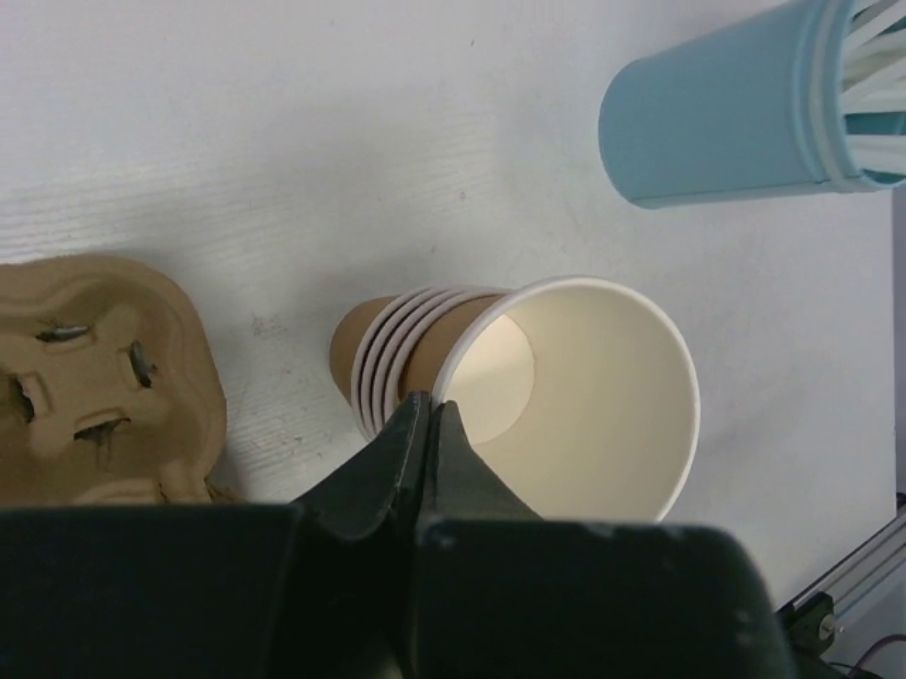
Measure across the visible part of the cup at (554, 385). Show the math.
True size ≈ 9.3 cm
Edge pixels: (425, 315), (691, 459)
Size in pixels = √((691 - 425)² + (459 - 315)²) = 302 px
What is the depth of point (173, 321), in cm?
22.3
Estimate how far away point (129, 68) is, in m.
0.26
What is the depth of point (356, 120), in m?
0.31
